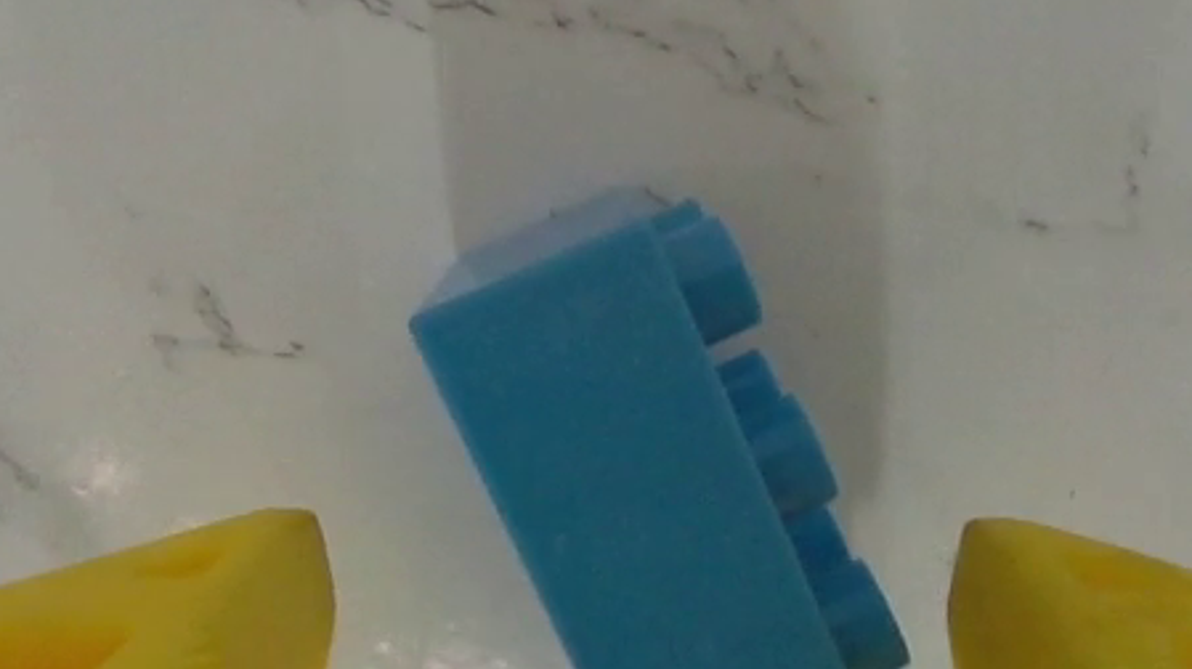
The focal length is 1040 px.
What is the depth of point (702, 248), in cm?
7.9
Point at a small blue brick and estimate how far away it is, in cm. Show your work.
Pixel: (662, 481)
Opposite edges: (560, 634), (827, 508)
Apparent size = √((827 − 560)² + (634 − 508)²) = 295 px
Actual size ≈ 2.3 cm
Distance = focal length × actual size ÷ apparent size = 1040 × 2.3 ÷ 295 = 8.1 cm
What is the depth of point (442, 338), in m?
0.07
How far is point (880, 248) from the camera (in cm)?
10.8
